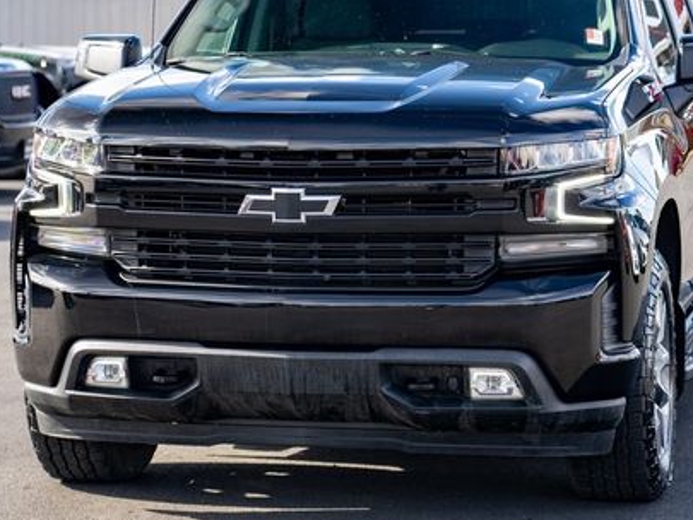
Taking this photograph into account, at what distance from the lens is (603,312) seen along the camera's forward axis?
608 cm

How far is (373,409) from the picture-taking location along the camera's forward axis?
6.05 meters

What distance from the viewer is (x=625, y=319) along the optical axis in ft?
20.2

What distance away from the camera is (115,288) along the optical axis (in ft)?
20.4

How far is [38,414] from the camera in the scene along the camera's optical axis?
21.6ft

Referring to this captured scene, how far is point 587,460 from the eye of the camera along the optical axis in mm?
6540

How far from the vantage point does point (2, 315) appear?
11310 mm

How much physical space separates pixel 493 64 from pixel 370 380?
141cm

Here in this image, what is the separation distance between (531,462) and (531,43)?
1.52 metres

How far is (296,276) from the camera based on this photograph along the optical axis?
6.10 metres

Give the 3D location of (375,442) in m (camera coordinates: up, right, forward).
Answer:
(-0.55, 0.09, 6.16)

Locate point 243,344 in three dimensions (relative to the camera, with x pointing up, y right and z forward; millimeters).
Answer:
(-255, -310, 6102)

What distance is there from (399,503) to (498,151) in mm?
1361

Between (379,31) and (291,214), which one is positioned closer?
(291,214)

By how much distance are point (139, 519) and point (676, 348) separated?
6.59 ft

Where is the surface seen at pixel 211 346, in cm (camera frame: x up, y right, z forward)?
(-26, -41, 614)

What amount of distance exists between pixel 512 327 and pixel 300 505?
1126 millimetres

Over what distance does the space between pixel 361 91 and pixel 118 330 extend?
1053 millimetres

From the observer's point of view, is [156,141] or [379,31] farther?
[379,31]

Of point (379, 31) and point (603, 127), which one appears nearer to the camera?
point (603, 127)

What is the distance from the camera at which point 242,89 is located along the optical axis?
21.0 ft
